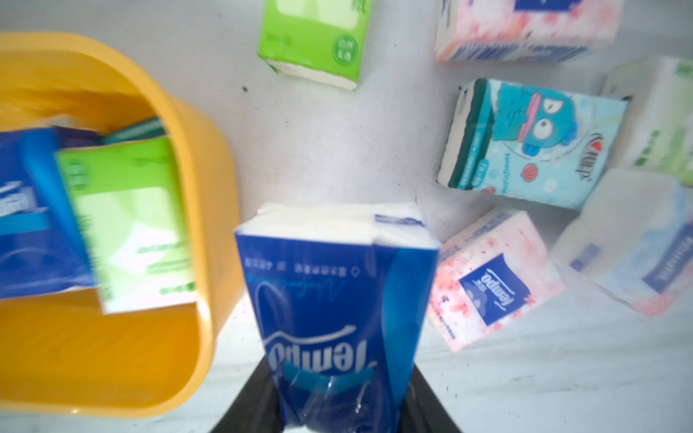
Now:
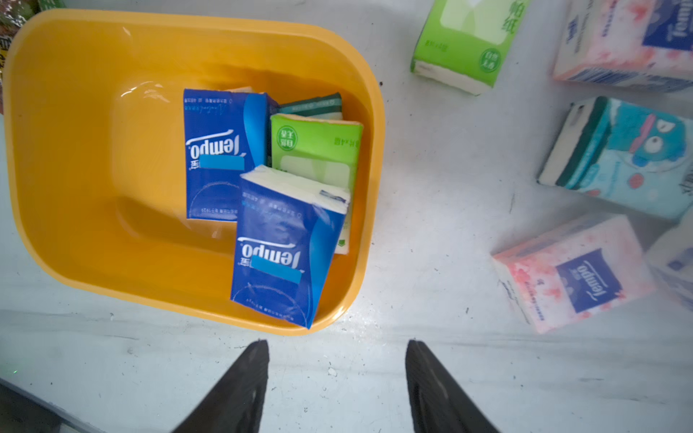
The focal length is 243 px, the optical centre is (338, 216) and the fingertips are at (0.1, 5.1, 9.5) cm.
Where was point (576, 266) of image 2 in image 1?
[479, 276]
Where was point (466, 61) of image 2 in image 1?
[318, 53]
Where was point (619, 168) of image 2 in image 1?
[510, 160]
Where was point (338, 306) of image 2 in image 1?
[189, 380]
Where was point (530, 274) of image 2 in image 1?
[433, 292]
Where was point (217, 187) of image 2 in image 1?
[16, 257]
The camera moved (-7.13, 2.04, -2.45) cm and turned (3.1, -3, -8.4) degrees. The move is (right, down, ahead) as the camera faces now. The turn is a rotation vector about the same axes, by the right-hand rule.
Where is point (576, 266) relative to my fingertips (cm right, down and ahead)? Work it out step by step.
Same point in image 1: (479, 276)
Lens distortion: small
Corrected for the turn = (479, 276) rotated by (-3.1, 3, 8.4) degrees = (487, 314)
Disparity in x = 487 − 576 = -89 px
Pixels from centre = 487 − 338 = 149 px
Depth = (focal length × move right − pixels from centre × move ahead) ÷ disparity = (243 × (-7.13) − 149 × (-2.45)) ÷ (-89) = (-1732.59 − (-365.05)) ÷ (-89) = -1367.54 ÷ (-89) = 15.4 cm
Right of the camera ≈ 15.1 cm
Down from the camera ≈ 2.9 cm
From the fingertips = (right, down, depth) − fingertips = (15.1, 2.9, 15.4) − (0.1, 5.1, 9.5) = (15.0, -2.2, 5.9) cm
Between the fingers? no
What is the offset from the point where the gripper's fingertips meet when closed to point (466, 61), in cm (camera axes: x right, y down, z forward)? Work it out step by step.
Same point in image 1: (318, 53)
Lens distortion: small
Corrected for the turn = (318, 53) rotated by (-3.1, 3, 8.4) degrees = (353, 71)
Disparity in x = 353 − 466 = -113 px
Pixels from centre = 353 − 338 = 15 px
Depth = (focal length × move right − pixels from centre × move ahead) ÷ disparity = (243 × (-7.13) − 15 × (-2.45)) ÷ (-113) = (-1732.59 − (-36.75)) ÷ (-113) = -1695.84 ÷ (-113) = 15.0 cm
Right of the camera ≈ 8.0 cm
Down from the camera ≈ -8.9 cm
From the fingertips = (right, down, depth) − fingertips = (8.0, -8.9, 15.0) − (0.1, 5.1, 9.5) = (7.9, -14.0, 5.5) cm
Between the fingers? no
